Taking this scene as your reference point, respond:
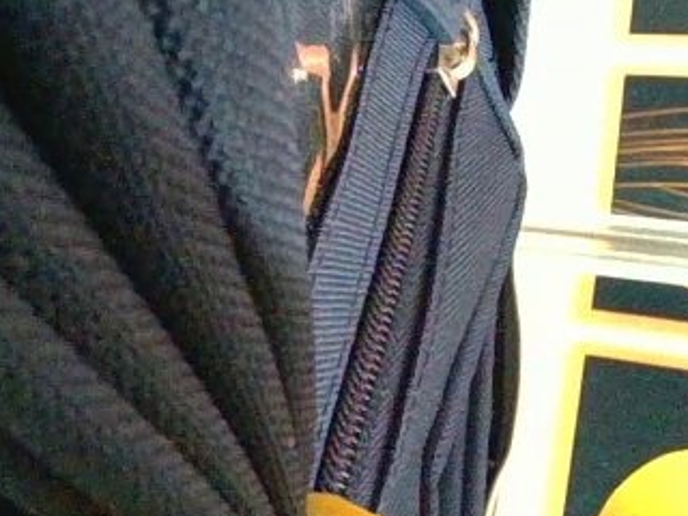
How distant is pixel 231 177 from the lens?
0.217ft

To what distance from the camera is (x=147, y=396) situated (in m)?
0.059

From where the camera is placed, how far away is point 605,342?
2.604ft

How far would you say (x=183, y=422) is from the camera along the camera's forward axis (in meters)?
0.062

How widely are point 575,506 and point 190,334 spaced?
736 millimetres

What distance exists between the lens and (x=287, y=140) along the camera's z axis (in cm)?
7.2

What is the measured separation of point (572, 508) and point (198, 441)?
73.4 centimetres

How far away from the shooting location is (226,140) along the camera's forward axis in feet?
0.214

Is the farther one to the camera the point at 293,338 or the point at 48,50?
the point at 293,338

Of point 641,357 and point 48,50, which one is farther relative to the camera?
point 641,357

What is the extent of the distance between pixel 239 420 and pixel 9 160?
2.9 cm

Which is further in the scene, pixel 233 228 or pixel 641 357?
pixel 641 357

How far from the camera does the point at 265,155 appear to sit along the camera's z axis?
0.069 metres

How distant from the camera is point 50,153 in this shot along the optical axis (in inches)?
2.14

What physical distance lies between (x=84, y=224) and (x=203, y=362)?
0.050 feet

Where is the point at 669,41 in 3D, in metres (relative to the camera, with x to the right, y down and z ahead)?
(0.207, -0.139, 0.572)

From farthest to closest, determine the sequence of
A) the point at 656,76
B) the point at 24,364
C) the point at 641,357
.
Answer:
the point at 641,357
the point at 656,76
the point at 24,364

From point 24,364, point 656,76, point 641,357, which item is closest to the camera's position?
point 24,364

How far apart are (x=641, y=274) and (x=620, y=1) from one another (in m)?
0.328

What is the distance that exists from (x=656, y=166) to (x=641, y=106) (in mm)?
85

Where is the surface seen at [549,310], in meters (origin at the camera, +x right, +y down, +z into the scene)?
(0.186, 0.048, 0.814)

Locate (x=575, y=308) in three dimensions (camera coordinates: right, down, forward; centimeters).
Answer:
(20.8, 4.6, 81.0)

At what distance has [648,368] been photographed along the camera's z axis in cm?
77.8
